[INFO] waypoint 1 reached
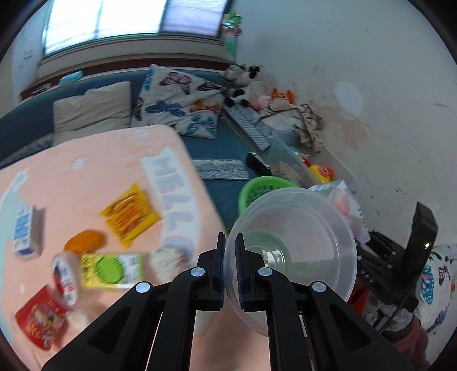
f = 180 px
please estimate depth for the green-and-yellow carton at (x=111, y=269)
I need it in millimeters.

189

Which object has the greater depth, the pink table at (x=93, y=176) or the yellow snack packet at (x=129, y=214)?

pink table

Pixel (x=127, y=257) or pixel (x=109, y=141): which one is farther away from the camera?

pixel (x=109, y=141)

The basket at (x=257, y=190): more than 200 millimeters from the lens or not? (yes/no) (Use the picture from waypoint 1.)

Yes.

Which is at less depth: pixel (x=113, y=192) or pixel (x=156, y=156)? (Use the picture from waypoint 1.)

pixel (x=113, y=192)

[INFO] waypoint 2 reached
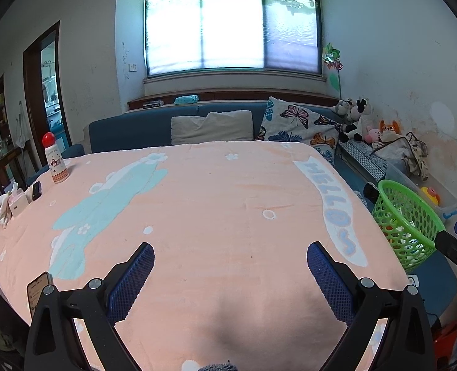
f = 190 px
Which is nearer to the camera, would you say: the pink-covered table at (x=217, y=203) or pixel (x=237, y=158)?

pink-covered table at (x=217, y=203)

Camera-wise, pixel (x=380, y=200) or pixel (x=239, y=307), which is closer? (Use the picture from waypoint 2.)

pixel (x=239, y=307)

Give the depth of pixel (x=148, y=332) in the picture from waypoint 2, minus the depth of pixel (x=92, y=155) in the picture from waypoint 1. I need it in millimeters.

-202

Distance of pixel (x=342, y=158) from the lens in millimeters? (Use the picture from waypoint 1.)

787

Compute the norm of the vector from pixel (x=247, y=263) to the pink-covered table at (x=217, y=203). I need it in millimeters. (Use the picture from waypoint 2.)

158

